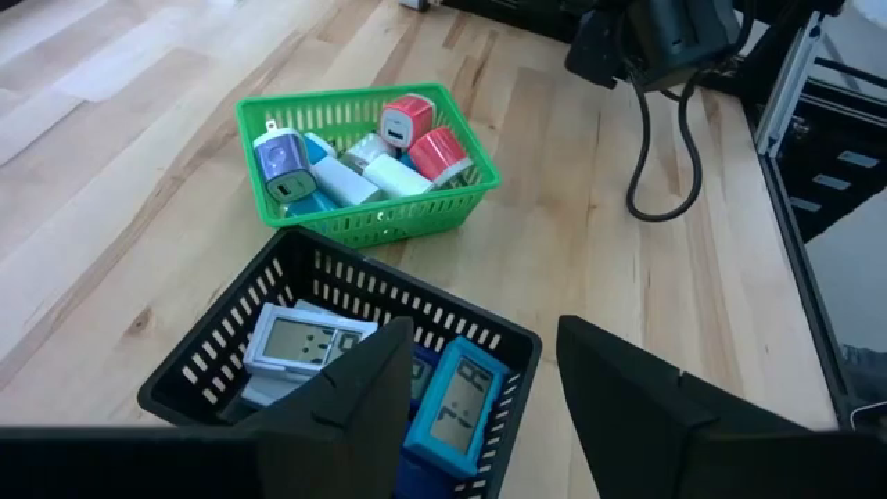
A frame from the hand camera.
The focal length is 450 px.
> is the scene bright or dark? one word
bright
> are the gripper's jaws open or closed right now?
the gripper is open, with a gap between its two jaws.
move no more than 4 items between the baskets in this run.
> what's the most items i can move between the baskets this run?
4 items
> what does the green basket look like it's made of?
it looks like it's made of plastic.
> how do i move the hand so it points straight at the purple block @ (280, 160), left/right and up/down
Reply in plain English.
The gripper is lined up with the purple block @ (280, 160) once it moves 11 cm left and 2 cm up.
